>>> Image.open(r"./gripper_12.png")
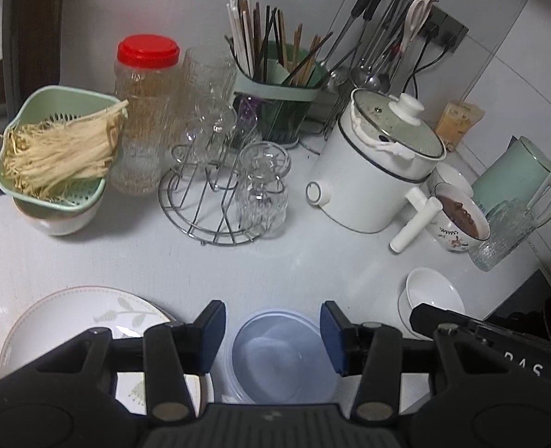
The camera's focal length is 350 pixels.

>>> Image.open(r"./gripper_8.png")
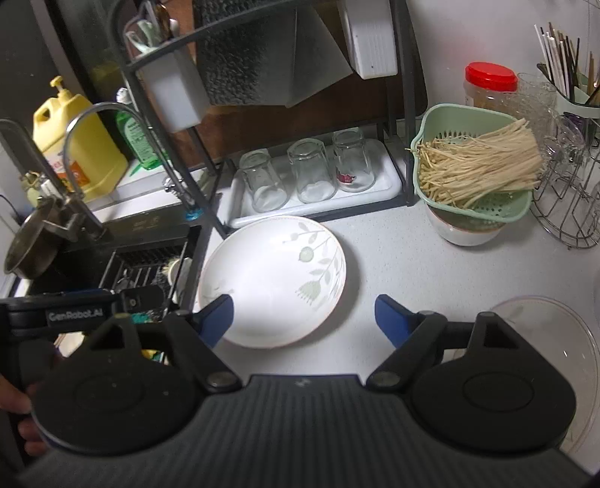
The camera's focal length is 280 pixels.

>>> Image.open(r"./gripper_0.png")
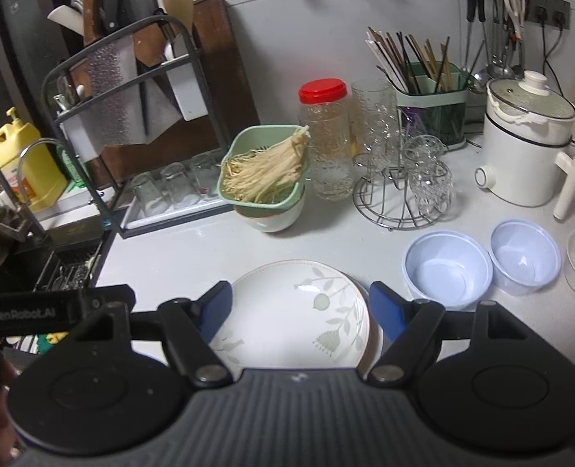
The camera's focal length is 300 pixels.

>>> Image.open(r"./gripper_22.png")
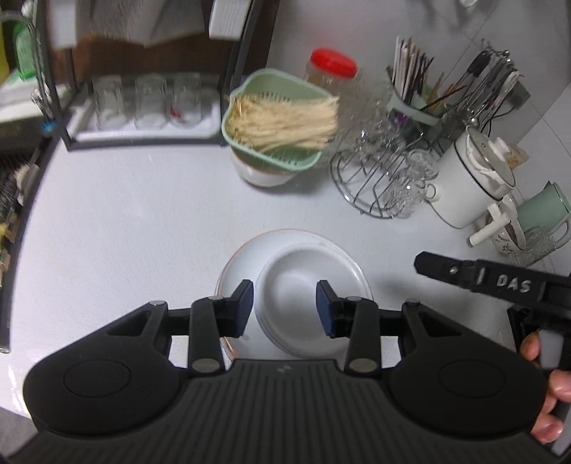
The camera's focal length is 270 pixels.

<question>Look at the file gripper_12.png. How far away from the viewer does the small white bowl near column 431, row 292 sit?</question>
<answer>Estimated at 51cm.</answer>
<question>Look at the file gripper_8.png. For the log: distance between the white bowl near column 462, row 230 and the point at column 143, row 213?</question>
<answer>Straight line: 60cm.</answer>
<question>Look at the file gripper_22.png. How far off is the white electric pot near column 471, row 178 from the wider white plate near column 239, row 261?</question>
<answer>Straight line: 46cm.</answer>
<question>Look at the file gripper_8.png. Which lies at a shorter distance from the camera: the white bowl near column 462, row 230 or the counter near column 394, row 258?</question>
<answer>The white bowl is nearer.</answer>
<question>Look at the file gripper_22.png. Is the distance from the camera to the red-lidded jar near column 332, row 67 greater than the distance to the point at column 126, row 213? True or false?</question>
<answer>true</answer>
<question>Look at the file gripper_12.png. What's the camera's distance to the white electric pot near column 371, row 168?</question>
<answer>Maybe 47cm.</answer>
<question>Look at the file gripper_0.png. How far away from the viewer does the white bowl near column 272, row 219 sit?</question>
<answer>Looks like 43cm.</answer>
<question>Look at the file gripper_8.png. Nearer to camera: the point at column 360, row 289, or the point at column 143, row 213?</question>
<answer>That's the point at column 360, row 289.</answer>
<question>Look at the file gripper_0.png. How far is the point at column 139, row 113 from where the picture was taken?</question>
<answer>Its depth is about 42cm.</answer>
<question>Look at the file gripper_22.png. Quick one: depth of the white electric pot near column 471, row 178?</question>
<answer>Maybe 44cm.</answer>
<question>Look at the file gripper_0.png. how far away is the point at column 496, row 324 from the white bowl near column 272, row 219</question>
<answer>Roughly 38cm.</answer>
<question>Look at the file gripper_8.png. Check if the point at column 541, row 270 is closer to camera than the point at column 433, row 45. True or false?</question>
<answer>true</answer>
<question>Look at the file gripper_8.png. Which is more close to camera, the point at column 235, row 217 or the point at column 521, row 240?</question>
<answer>It's the point at column 521, row 240.</answer>
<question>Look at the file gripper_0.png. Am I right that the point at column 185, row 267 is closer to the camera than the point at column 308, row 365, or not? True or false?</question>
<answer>false</answer>
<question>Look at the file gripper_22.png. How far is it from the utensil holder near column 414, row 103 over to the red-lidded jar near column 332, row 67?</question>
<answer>That's roughly 21cm.</answer>
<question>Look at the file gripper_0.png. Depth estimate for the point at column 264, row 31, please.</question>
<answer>It's about 48cm away.</answer>
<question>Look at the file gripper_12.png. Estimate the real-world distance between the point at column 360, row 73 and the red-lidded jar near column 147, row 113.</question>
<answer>The distance is about 39cm.</answer>
